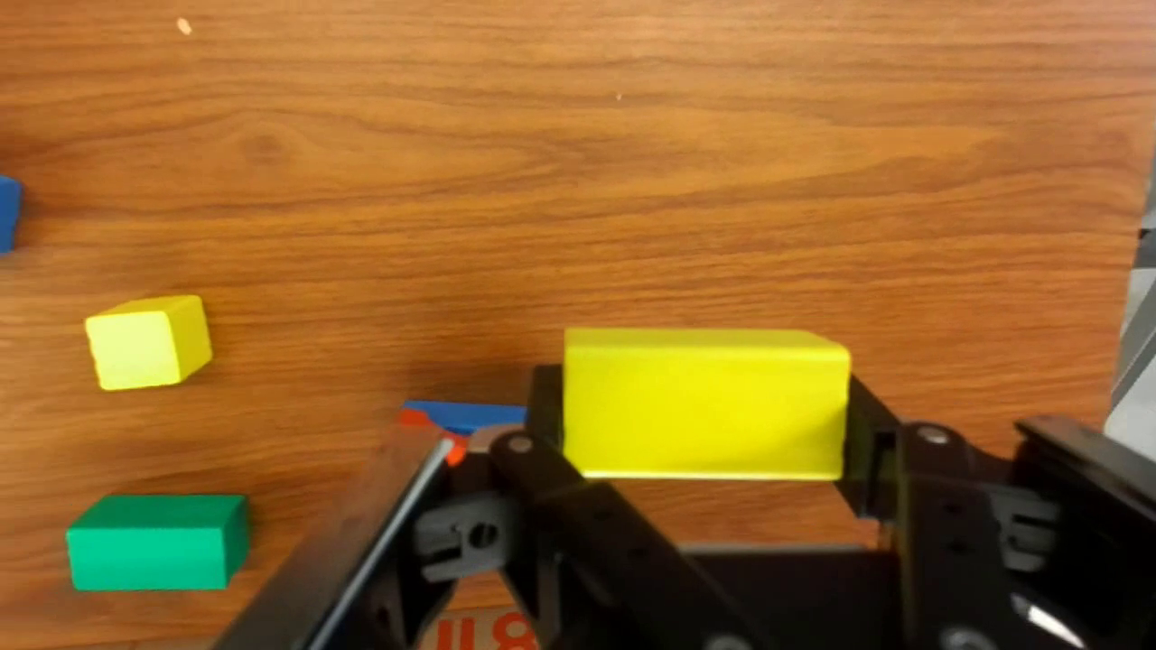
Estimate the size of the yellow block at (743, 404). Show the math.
Real span ≈ 6.1 cm
Edges: (564, 402), (848, 406)
Apparent span = √((848 - 564)² + (406 - 402)²) = 284 px
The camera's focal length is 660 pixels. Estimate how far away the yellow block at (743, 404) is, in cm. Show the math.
Depth = focal length · real span / apparent span = 660 · 6.1 / 284 = 14.2 cm
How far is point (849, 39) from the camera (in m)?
0.272
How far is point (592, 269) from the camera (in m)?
0.285
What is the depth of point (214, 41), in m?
0.250
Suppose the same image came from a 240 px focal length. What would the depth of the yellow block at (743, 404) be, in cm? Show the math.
Depth = focal length · real span / apparent span = 240 · 6.1 / 284 = 5.2 cm
